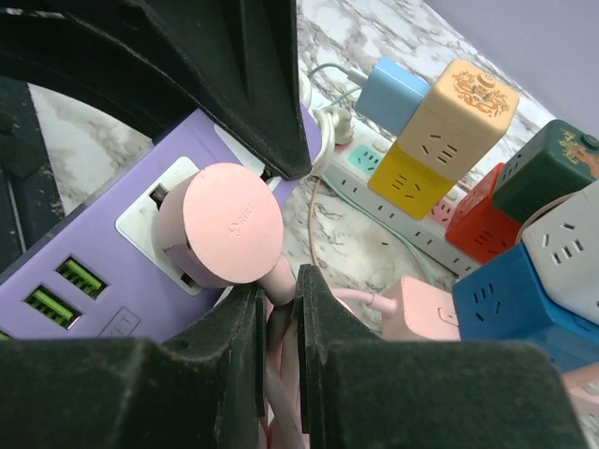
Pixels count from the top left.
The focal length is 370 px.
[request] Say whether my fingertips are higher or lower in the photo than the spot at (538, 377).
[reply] The fingertips are higher in the photo.
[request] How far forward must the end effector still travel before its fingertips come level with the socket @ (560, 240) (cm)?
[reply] Approx. 4.5cm.
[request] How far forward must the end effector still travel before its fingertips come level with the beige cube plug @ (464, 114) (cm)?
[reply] Approx. 12.8cm.
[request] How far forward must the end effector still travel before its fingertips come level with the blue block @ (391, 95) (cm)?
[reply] Approx. 16.2cm.
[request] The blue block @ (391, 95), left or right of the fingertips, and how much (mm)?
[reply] Should be 72mm to the right.
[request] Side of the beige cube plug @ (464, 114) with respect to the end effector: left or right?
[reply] Right for the beige cube plug @ (464, 114).
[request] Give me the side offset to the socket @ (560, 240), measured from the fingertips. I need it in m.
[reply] Around 0.153m to the right.
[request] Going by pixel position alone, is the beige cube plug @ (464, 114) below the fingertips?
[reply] No.
